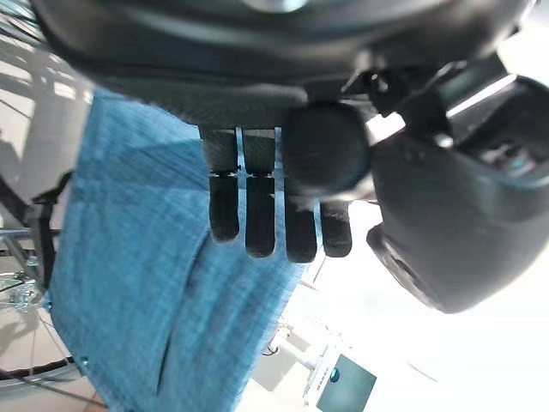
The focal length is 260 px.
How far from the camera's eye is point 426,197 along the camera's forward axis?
5.7 cm

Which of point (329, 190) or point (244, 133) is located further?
point (244, 133)

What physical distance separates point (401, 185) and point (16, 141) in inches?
33.21

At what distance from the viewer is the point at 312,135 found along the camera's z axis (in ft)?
0.217

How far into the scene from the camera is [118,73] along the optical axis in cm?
5.0

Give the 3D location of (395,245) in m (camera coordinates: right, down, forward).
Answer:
(0.029, 0.008, 0.068)

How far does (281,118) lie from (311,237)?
2.99 inches

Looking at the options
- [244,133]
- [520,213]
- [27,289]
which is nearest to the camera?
[520,213]

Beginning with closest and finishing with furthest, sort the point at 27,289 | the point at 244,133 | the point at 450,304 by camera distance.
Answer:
the point at 450,304
the point at 244,133
the point at 27,289

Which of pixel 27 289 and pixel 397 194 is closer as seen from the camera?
pixel 397 194

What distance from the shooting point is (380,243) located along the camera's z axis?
0.074 metres

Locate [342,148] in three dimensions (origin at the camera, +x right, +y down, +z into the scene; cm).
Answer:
(1.4, -1.6, 6.5)

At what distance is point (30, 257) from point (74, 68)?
862 millimetres

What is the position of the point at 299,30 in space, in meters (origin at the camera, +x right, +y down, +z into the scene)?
(0.002, -0.028, 0.039)

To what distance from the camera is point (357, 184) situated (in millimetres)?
69

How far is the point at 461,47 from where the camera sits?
44 millimetres

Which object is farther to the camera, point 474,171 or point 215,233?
point 215,233

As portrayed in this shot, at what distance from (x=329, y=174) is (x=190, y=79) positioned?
0.124 feet

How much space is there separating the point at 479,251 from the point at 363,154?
3.3 centimetres

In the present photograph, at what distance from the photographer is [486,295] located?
61 mm

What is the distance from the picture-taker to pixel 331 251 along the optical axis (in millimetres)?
137

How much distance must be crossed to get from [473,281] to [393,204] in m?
0.024

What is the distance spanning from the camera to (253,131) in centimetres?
10.3
